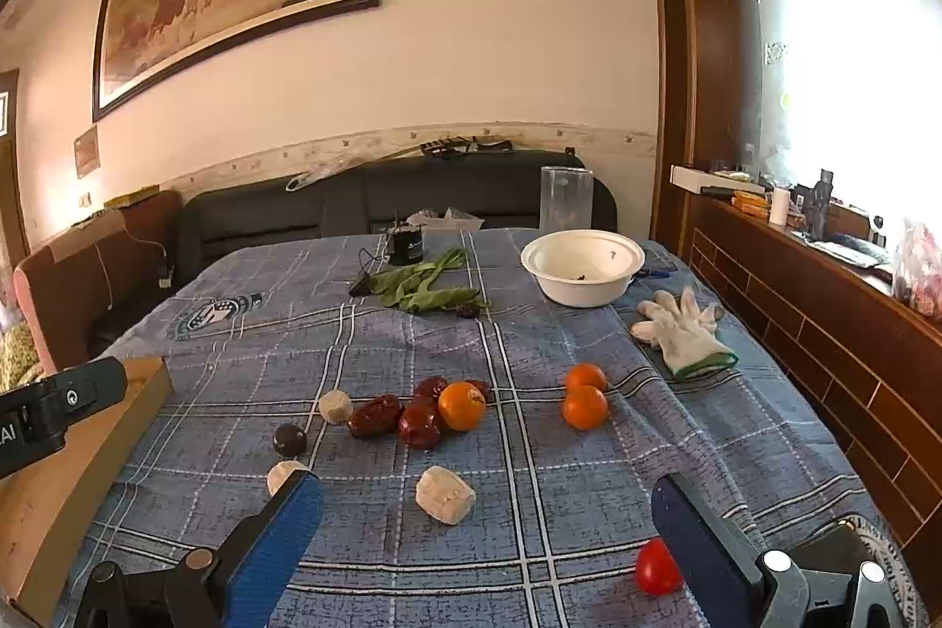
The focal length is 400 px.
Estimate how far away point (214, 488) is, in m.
0.231
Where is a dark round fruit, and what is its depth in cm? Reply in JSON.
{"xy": [290, 440], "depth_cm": 26.3}
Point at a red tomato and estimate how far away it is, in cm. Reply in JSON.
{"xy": [656, 567], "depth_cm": 16.8}
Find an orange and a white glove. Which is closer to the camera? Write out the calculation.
Orange: at (462, 406), depth: about 28.1 cm
White glove: at (685, 336), depth: about 35.9 cm
Depths: 28.1 < 35.9
Closer to the camera: orange
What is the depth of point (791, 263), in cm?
55.6
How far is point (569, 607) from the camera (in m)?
0.173
